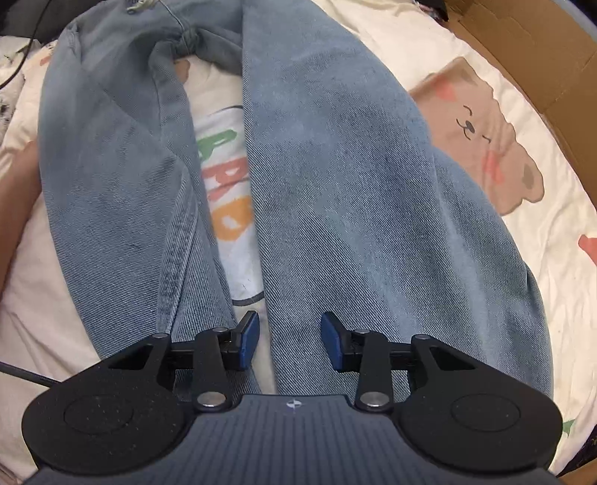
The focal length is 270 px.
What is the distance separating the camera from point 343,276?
0.495 ft

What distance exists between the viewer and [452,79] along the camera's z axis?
0.232 meters

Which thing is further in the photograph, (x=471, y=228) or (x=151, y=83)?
(x=151, y=83)

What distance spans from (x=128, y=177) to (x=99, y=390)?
166 mm

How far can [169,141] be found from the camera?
7.13 inches

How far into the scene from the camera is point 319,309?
14.6cm

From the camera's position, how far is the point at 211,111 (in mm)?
193

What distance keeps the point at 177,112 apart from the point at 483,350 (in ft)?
0.943

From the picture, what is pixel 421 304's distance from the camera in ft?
0.510

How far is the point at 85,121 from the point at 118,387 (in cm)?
25.3

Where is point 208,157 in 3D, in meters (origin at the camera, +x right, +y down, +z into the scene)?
(-0.060, -0.066, 0.178)

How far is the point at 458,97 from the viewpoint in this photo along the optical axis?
22.5 cm

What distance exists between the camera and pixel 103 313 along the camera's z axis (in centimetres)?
13.5

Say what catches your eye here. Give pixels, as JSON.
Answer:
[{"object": "jeans", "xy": [335, 187]}]

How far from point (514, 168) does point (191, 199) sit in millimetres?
293

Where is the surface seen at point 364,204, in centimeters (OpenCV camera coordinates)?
(4.2, -3.1, 16.7)

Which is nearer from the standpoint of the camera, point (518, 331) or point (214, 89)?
point (518, 331)

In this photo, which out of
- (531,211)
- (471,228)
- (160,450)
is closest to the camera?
(160,450)
